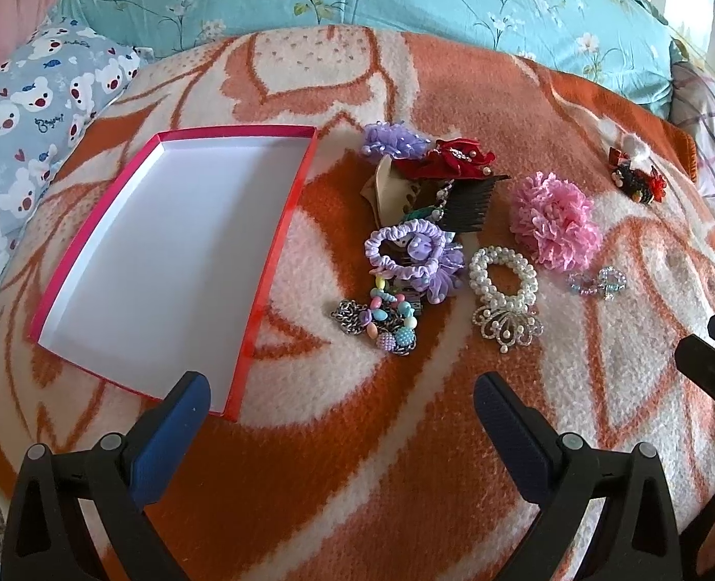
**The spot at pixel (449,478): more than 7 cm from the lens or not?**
yes

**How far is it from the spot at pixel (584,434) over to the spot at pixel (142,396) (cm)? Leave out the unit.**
30.2

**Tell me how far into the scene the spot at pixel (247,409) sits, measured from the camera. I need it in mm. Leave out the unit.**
184

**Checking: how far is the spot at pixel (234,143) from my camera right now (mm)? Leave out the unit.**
314

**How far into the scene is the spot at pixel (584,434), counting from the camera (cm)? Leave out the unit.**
15.0

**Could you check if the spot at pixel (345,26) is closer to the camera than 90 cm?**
yes

